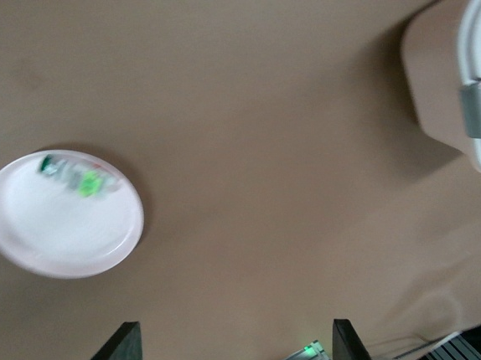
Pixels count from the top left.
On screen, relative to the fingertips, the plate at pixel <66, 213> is higher.
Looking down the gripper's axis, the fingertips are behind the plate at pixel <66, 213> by 0.28 metres.
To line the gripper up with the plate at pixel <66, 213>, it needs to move 0.26 metres to the left.
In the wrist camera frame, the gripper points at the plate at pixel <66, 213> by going up.
